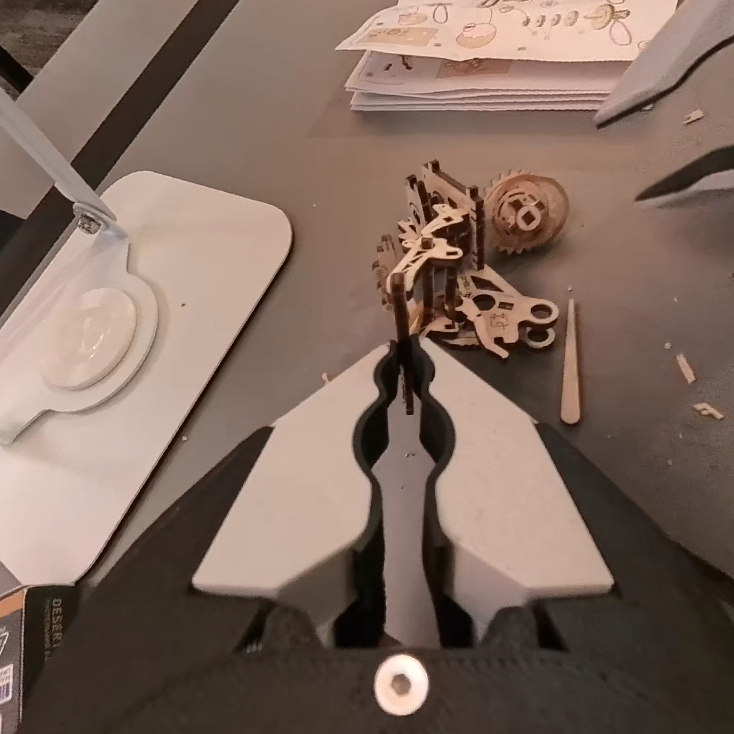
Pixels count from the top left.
Distance (pixel (414, 126), pixel (192, 304)) (meters) = 0.159
pixel (444, 475) z distance from camera (meters) = 0.080
pixel (87, 433) camera distance (meters) = 0.238
camera depth of pixel (414, 126) (meters) = 0.248
